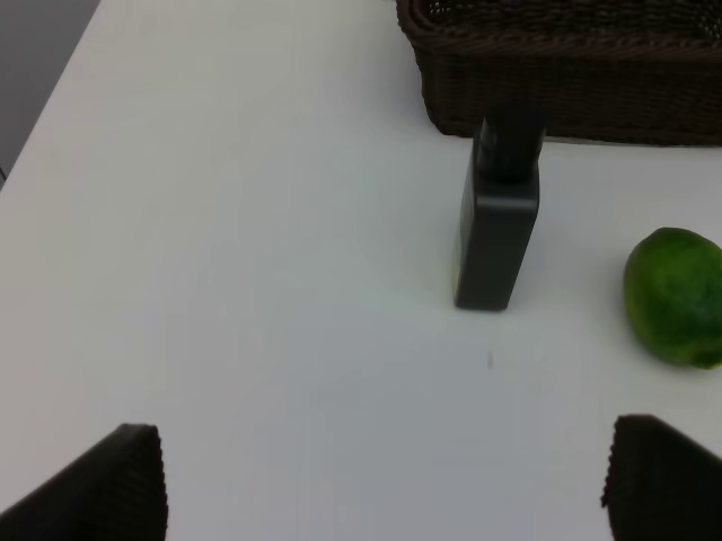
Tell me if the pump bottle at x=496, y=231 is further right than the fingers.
Yep.

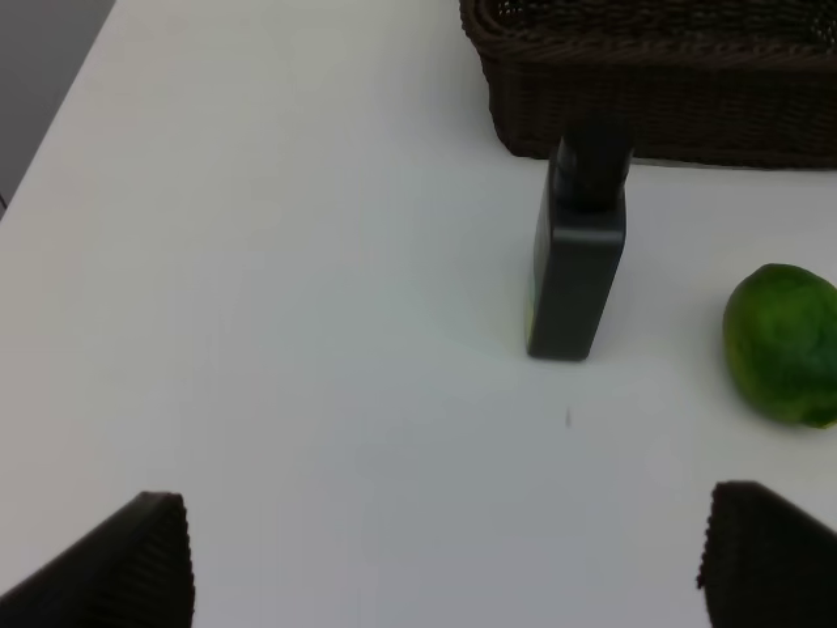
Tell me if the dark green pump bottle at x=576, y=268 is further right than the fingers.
Yep.

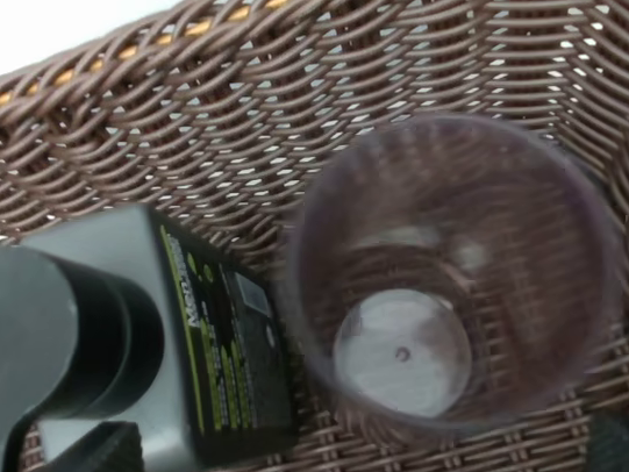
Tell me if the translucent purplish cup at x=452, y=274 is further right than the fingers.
Yep.

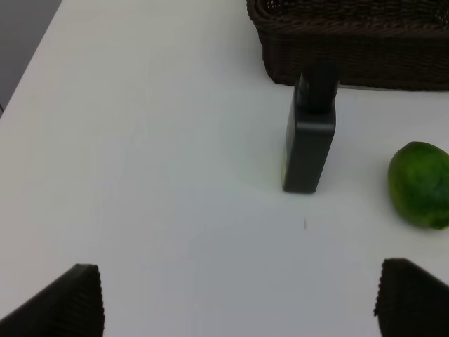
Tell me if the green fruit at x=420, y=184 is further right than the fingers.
Yep.

